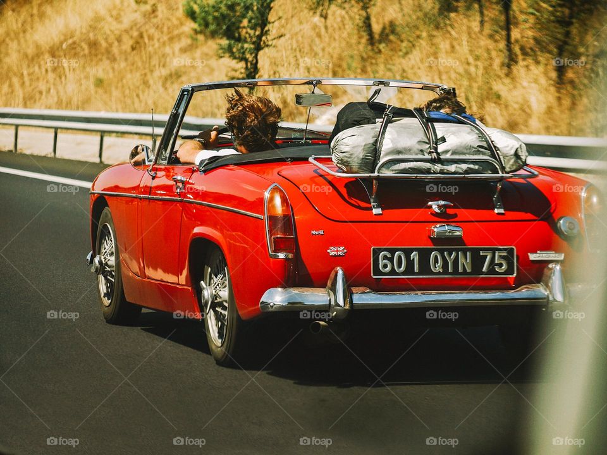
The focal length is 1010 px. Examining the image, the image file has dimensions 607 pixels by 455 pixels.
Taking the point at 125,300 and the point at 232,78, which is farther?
the point at 232,78

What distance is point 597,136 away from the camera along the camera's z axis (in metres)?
17.3

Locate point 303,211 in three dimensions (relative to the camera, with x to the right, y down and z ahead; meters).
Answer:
(0.00, -0.08, 5.13)

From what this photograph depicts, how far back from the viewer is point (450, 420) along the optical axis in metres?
4.78

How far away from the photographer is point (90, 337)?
6648 mm

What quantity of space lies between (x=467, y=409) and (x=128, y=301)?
9.14ft

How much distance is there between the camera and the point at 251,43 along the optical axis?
23750 mm

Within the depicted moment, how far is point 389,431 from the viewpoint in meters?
4.62

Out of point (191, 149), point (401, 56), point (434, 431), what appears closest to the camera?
point (434, 431)

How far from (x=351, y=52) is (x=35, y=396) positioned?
20.1m

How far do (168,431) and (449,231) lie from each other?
68.3 inches

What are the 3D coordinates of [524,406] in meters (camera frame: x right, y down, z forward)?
(1.10, 0.89, 5.02)

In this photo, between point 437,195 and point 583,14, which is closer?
point 437,195

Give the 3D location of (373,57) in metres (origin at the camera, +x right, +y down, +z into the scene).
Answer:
(1.66, -4.02, 23.97)

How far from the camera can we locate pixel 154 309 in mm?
6543

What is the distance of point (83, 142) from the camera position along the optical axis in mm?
22031

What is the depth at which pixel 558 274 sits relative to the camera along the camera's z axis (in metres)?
5.29

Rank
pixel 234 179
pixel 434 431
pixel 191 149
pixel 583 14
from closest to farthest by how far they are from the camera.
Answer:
1. pixel 434 431
2. pixel 234 179
3. pixel 191 149
4. pixel 583 14

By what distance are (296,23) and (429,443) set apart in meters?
22.8

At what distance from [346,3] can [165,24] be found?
10.5m

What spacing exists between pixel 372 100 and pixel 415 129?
2.95ft

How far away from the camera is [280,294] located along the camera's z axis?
505 centimetres

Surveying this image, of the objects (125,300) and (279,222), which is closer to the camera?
(279,222)
